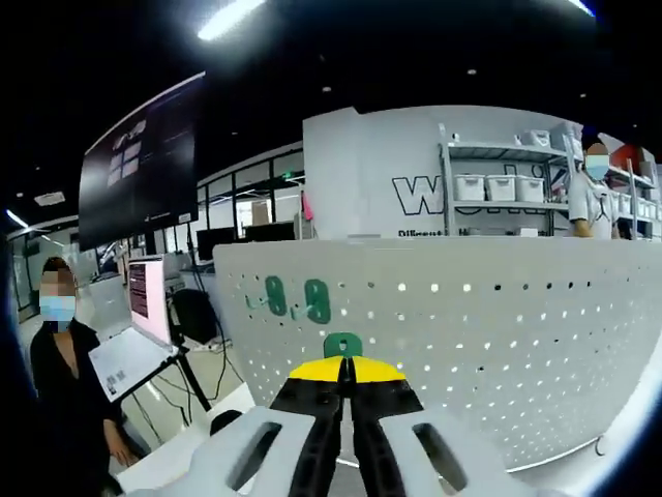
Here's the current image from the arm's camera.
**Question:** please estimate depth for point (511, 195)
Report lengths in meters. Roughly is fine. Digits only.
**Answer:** 1.56

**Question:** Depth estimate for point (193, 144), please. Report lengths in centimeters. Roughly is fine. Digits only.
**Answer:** 31

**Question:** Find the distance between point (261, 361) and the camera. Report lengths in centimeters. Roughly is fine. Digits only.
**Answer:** 26

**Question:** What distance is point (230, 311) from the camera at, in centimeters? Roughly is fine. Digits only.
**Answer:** 26

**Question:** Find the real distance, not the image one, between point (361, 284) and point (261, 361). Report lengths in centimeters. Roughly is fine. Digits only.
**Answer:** 19

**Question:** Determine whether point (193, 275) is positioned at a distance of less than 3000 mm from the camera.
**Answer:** Yes

